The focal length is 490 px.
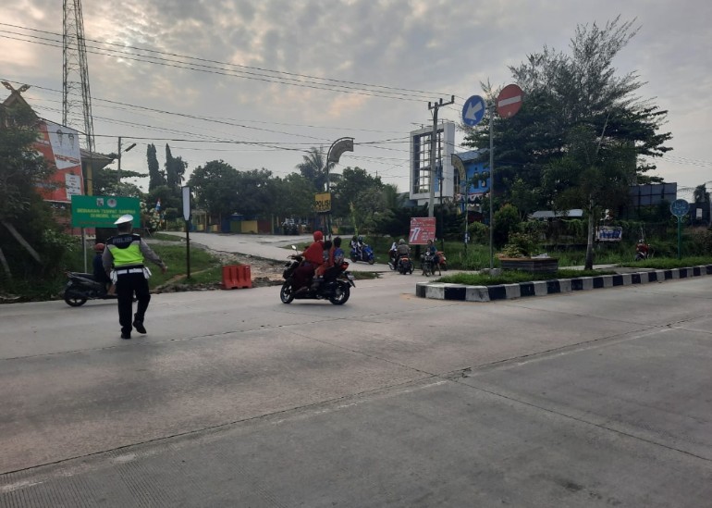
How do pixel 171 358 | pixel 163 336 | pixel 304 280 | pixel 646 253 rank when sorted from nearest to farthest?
1. pixel 171 358
2. pixel 163 336
3. pixel 304 280
4. pixel 646 253

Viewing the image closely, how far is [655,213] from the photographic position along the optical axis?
3172 cm

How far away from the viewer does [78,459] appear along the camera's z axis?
2.98m

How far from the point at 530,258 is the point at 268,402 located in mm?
10366

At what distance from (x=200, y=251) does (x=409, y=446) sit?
18917 mm

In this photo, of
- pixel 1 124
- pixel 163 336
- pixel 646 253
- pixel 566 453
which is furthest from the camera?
pixel 646 253

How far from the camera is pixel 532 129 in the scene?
30.7 m

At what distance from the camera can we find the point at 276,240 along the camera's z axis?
32.9 metres

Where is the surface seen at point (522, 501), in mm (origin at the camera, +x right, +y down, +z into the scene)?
(872, 1294, 2568)

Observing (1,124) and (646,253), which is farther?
(646,253)

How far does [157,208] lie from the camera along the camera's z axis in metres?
33.9

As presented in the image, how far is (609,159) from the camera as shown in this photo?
1513 centimetres

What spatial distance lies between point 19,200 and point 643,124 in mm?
31847

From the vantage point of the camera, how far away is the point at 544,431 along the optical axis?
3.47 metres

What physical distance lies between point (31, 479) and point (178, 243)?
21074 millimetres

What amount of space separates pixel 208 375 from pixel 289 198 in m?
45.5

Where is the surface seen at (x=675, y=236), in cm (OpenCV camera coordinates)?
(1835, -101, 2825)

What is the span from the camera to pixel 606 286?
522 inches

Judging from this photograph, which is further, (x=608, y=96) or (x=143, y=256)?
(x=608, y=96)

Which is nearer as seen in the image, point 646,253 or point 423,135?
point 646,253

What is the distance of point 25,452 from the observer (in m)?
3.08

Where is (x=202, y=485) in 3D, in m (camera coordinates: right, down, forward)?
(-0.84, 1.26, 2.68)

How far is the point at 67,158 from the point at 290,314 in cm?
1417
